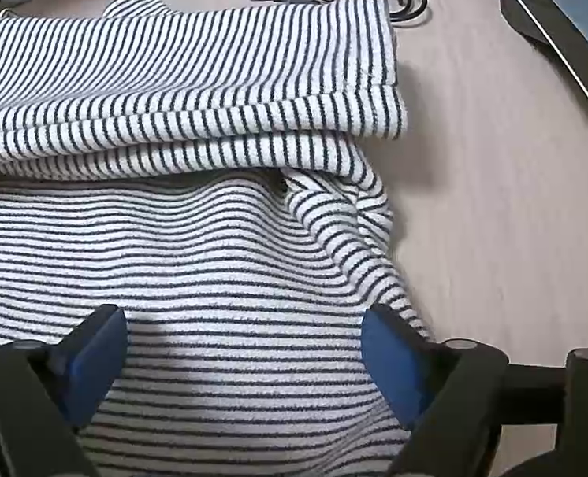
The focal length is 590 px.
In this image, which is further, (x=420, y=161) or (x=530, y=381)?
(x=420, y=161)

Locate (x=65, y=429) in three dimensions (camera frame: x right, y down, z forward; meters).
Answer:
(-0.028, 0.025, 0.069)

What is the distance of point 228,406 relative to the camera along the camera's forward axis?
0.142 metres

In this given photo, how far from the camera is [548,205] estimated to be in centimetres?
21.8

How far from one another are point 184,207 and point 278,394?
0.066 m

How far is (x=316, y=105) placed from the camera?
17.3 centimetres

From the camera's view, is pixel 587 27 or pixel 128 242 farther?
pixel 587 27

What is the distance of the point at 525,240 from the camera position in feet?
0.667

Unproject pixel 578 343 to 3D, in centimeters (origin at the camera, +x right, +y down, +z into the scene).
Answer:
(9.0, 3.4, 17.1)

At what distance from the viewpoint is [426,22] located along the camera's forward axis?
0.336 meters

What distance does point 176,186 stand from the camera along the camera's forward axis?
0.618 feet

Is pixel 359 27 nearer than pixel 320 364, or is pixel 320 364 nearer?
pixel 320 364

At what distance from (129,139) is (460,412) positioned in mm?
140

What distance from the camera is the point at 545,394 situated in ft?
0.282

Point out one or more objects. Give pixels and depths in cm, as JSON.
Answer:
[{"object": "striped garment", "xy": [109, 244], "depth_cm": 17.3}]

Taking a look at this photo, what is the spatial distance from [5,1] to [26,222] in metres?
0.271

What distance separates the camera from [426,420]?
7.5 centimetres
